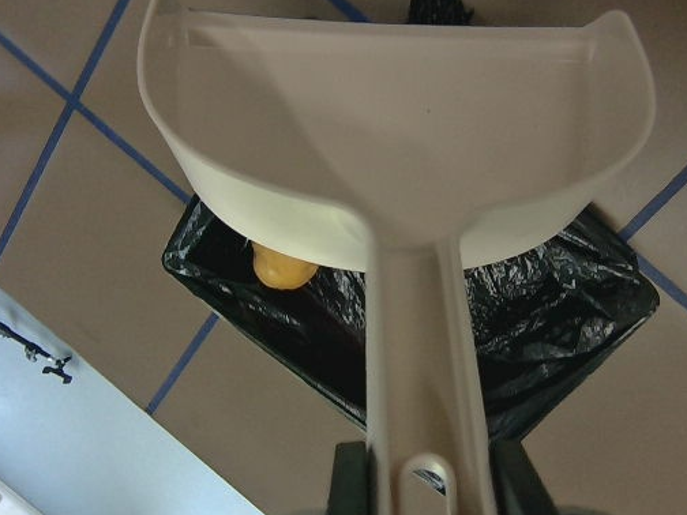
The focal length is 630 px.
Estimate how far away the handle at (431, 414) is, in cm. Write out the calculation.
Physical size: about 2.8 cm
Edges: (366, 420), (483, 410)
Size in the image = sqrt((483 - 366)^2 + (420 - 410)^2) = 117 px
Distance = focal length * physical size / size in the image = 630 * 2.8 / 117 = 15.1 cm
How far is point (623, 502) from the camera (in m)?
0.600
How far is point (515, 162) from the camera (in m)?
0.270
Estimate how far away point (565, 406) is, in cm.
58.8
